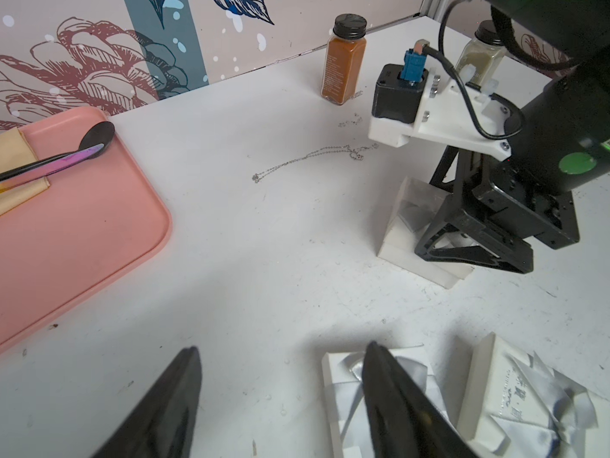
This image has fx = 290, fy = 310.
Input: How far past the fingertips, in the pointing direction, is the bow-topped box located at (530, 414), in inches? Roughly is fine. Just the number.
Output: 2
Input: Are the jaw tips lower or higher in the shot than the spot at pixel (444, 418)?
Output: higher
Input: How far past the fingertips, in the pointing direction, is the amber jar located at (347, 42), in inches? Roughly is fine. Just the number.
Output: 14
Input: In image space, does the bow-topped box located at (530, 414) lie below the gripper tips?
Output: yes
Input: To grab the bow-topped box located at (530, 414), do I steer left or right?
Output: right
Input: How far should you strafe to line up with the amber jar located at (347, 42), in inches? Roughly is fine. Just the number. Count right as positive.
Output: 3
